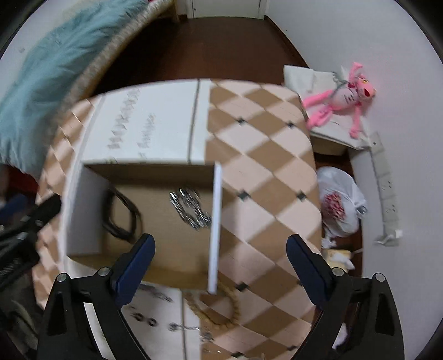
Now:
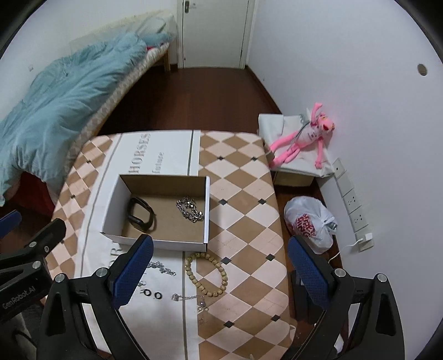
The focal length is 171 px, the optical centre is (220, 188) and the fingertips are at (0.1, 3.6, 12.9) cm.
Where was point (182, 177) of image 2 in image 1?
[178, 165]
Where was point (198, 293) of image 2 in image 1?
[201, 324]
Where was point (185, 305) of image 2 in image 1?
[185, 334]
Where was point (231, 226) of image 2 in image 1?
[253, 235]
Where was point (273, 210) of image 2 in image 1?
[315, 209]
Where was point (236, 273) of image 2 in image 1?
[254, 302]
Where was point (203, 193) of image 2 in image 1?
[212, 183]
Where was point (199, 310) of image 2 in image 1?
[202, 340]
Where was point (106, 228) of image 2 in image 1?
[73, 243]
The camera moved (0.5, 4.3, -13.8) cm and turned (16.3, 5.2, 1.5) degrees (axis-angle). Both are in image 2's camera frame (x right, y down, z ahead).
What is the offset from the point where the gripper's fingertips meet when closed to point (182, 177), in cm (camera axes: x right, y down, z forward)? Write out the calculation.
Same point in image 1: (178, 165)
Lens distortion: small
With the camera's turn undone = (178, 165) rotated by (-16.3, -5.2, -1.5) degrees = (161, 215)
Parallax in y = 215 - 177 = 38 px
Pixels from centre = 215 - 188 = 27 px
Depth = (focal length × move down - pixels from centre × move ahead) / parallax = (171 × 4.3 - 27 × (-13.8)) / 38 = (735.3 - (-372.6)) / 38 = 1107.9 / 38 = 29.2 cm
Right of the camera = (x - centre x) × depth / focal length = (182 - 220) × 29.2 / 171 = -6.5 cm
Down from the camera = (y - centre y) × depth / focal length = (177 - 188) × 29.2 / 171 = -1.9 cm
From the fingertips = (right, down, depth) - fingertips = (-6.5, -1.9, 29.2) - (0.1, 3.6, 12.9) = (-6.6, -5.5, 16.3) cm
Between the fingers? no
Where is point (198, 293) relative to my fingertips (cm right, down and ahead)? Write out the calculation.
Same point in image 1: (201, 324)
Lens distortion: too large to triangulate
Estimated depth ≈ 25.1 cm
Right of the camera ≈ -3.8 cm
Down from the camera ≈ 18.0 cm
From the fingertips = (right, down, depth) - fingertips = (-3.8, 18.0, 25.1) - (0.1, 3.6, 12.9) = (-3.9, 14.4, 12.2) cm
Between the fingers? no
